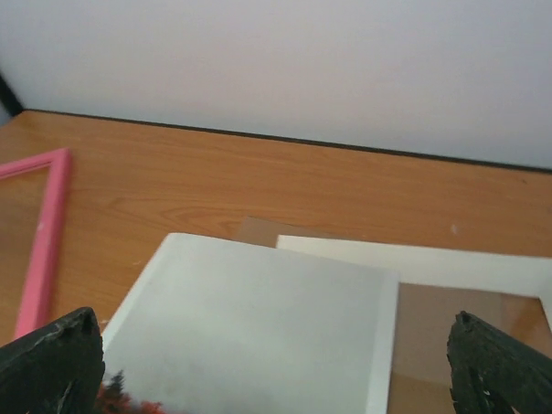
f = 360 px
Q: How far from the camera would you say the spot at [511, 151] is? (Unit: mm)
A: In this image, the depth of the spot at [511, 151] is roughly 517 mm.
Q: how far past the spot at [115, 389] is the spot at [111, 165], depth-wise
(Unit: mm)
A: Compared with the spot at [115, 389], the spot at [111, 165] is farther from the lens by 263 mm.
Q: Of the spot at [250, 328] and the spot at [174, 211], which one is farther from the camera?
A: Between the spot at [174, 211] and the spot at [250, 328], the greater distance from the camera belongs to the spot at [174, 211].
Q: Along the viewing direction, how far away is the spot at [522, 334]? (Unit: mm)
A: In this image, the depth of the spot at [522, 334] is roughly 341 mm.
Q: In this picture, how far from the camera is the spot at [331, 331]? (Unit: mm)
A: The spot at [331, 331] is at a depth of 359 mm.
